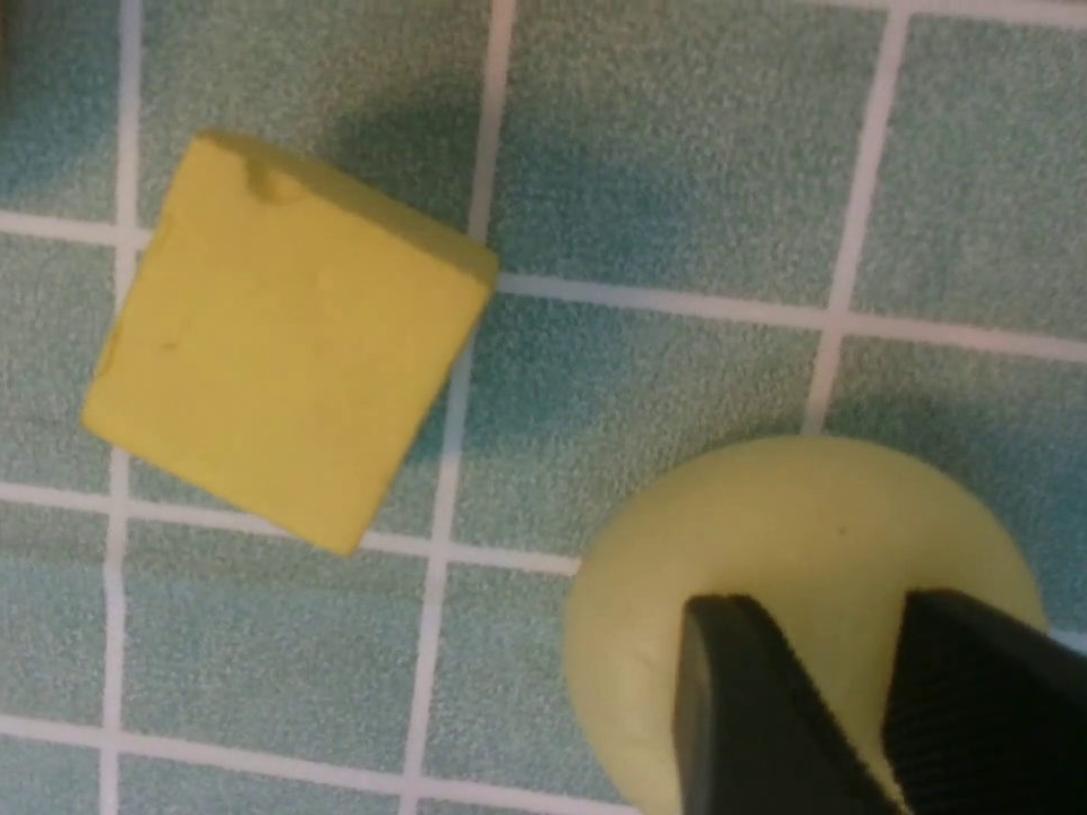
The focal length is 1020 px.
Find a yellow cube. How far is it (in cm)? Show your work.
Pixel: (308, 301)
Endpoints: (142, 266), (428, 409)
Apparent size = sqrt((428 - 142)^2 + (409 - 266)^2) = 320 px
Physical size ≈ 3.5 cm
Distance from the camera = focal length * physical size / apparent size = 1020 * 3.5 / 320 = 11.2 cm
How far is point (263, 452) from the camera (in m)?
0.115
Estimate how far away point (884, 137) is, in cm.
13.3
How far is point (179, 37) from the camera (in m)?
0.139
